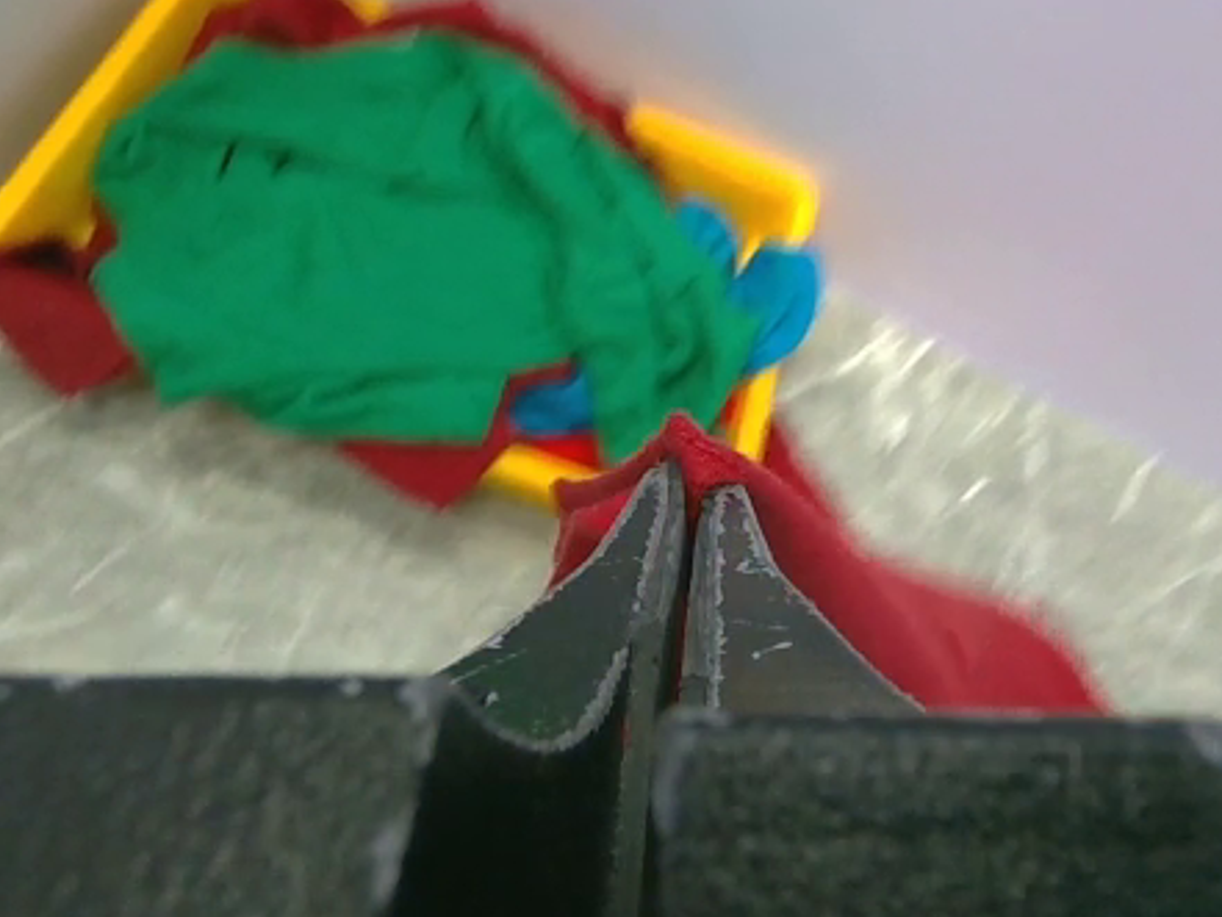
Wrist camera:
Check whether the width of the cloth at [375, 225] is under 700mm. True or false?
True
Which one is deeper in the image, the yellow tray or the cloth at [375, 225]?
yellow tray
